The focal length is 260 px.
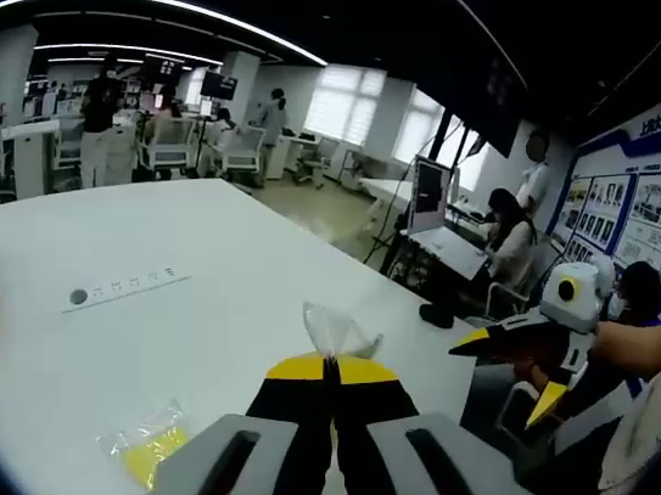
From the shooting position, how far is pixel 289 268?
629mm

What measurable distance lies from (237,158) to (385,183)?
173.1cm

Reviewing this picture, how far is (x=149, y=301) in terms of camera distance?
37.7 cm

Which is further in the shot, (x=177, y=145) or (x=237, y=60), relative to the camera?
(x=237, y=60)

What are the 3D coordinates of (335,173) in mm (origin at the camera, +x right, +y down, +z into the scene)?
(98, -1492, 5043)

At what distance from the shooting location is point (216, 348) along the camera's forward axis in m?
0.356

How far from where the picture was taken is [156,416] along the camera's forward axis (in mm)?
215

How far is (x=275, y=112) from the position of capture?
3158mm

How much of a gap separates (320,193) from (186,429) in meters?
4.268

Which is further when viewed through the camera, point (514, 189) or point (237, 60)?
point (237, 60)

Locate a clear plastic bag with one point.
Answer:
(335,328)

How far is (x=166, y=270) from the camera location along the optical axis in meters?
0.461

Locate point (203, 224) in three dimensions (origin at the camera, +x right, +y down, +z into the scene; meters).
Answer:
(-0.368, -0.063, 0.683)

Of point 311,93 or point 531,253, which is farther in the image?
point 311,93

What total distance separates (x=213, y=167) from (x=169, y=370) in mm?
3184

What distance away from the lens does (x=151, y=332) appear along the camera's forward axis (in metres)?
0.324

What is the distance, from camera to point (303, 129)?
17.767ft

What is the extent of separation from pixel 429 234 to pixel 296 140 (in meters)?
4.045
